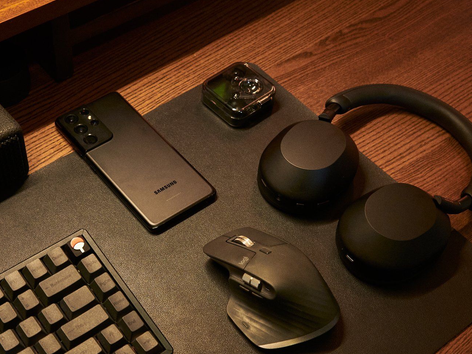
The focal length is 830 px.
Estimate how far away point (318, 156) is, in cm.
77.4
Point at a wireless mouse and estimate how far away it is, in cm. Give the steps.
Pixel: (273, 288)
Edge pixels: (222, 235), (317, 335)
Size in the image = sqrt((317 - 222)^2 + (335 - 235)^2) = 138 px
Physical size ≈ 12.2 cm
Depth = focal length * physical size / size in the image = 830 * 12.2 / 138 = 73.4 cm
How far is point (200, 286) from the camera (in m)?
0.77
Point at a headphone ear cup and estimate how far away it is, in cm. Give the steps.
Pixel: (391, 233)
Edge pixels: (339, 252), (445, 213)
Size in the image = sqrt((445 - 339)^2 + (252 - 213)^2) = 113 px
Physical size ≈ 10.1 cm
Depth = focal length * physical size / size in the image = 830 * 10.1 / 113 = 74.2 cm
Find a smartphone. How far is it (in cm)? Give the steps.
Pixel: (136, 161)
Edge pixels: (74, 109), (192, 213)
Size in the image = sqrt((192 - 74)^2 + (213 - 109)^2) = 157 px
Physical size ≈ 15.6 cm
Depth = focal length * physical size / size in the image = 830 * 15.6 / 157 = 82.5 cm
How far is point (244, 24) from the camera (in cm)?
97.2
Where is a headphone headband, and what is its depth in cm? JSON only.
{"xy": [436, 117], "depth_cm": 87.3}
